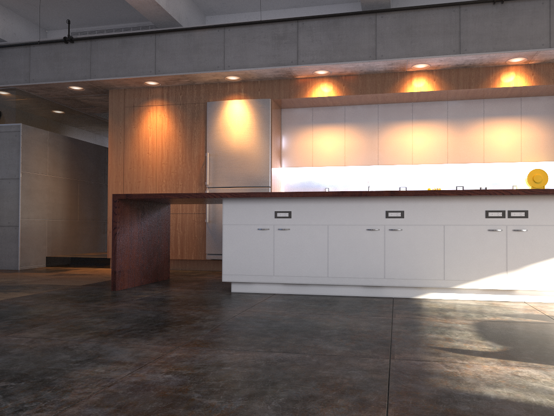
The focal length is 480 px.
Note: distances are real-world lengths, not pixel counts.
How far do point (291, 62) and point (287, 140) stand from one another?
1.35 m

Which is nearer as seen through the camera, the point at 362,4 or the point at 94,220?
the point at 362,4

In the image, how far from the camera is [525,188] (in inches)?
268

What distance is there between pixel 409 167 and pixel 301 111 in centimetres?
183

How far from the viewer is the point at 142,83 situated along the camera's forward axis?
6.94m

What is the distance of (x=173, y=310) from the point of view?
364 cm

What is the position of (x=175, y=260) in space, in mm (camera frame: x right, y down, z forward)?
(-1799, 624, 7076)

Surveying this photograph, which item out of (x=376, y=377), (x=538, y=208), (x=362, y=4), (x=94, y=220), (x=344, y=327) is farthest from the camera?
(x=94, y=220)

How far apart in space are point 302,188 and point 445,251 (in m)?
3.53

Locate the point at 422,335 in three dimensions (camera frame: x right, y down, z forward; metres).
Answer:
(0.74, 0.69, 2.83)

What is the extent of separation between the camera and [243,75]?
21.6ft

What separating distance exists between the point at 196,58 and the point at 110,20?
7.74 ft

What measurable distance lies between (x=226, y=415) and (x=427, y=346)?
1338 mm

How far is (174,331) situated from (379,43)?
4.57 metres

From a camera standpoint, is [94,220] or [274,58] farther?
[94,220]

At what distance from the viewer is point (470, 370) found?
215cm

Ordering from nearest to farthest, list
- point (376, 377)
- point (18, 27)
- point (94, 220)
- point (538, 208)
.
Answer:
point (376, 377) → point (538, 208) → point (18, 27) → point (94, 220)

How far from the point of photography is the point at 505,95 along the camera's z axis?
21.3 feet

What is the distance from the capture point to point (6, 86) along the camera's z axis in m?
7.10

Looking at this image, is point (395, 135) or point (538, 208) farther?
point (395, 135)

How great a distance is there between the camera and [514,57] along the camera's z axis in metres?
5.84

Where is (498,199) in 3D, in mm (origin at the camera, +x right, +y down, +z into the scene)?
(1739, -163, 4143)

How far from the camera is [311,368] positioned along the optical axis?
216 cm
